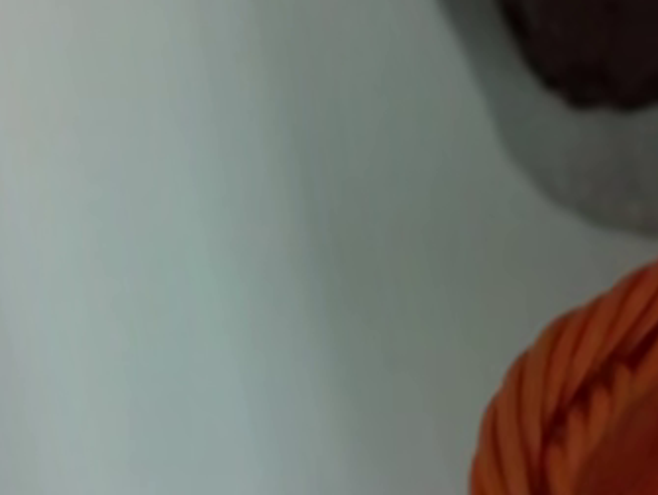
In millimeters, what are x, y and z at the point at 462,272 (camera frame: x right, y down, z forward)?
(31, 6, 277)

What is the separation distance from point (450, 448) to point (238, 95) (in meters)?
0.10

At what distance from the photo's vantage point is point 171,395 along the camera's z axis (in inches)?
10.08

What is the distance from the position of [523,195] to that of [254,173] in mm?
65

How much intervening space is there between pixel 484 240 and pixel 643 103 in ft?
0.17

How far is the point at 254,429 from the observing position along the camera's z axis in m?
0.26

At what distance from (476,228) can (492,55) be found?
0.154 feet

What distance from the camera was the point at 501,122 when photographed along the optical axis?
293 millimetres

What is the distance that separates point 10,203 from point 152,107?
1.54 inches

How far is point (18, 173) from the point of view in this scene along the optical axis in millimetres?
268

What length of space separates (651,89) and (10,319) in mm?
153

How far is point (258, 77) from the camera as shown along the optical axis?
286mm

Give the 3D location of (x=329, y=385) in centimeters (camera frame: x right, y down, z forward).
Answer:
(0.0, 3.1, 26.2)

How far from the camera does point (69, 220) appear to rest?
10.46 inches

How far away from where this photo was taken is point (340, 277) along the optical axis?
0.27m

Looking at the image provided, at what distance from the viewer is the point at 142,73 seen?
0.28 m

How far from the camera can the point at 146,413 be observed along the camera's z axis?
0.25 metres

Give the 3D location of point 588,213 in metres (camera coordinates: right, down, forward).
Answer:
(0.063, -0.008, 0.289)
